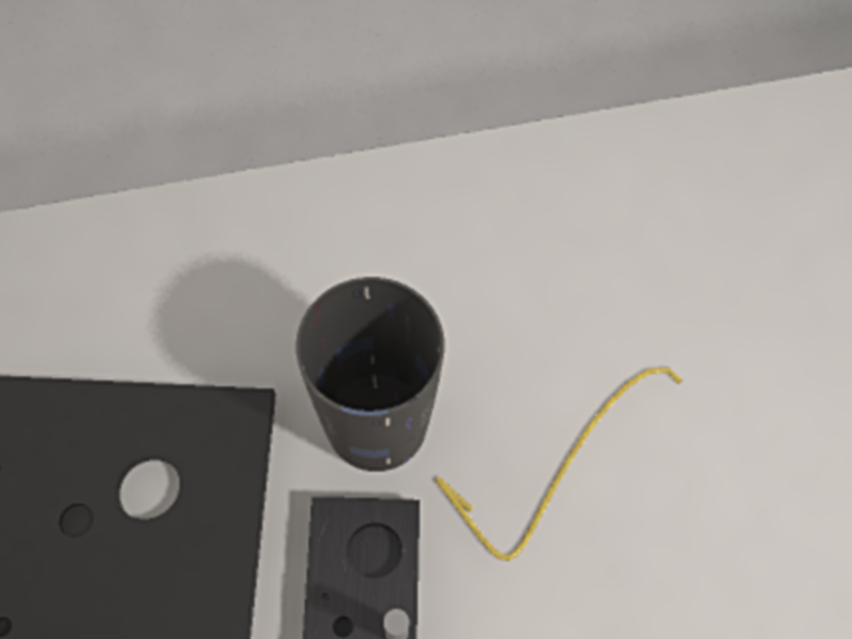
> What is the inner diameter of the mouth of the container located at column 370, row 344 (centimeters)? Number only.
7.3
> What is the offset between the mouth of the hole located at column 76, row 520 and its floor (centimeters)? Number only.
0.5
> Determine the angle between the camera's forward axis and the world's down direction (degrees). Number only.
23
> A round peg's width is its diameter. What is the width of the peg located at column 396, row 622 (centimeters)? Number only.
1.3
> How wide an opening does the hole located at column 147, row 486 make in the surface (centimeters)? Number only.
4.0
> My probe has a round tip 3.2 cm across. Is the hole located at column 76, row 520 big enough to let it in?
nope
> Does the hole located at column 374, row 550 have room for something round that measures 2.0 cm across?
yep
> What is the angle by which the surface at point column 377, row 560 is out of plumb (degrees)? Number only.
90
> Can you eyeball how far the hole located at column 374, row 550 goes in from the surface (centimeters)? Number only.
1.2
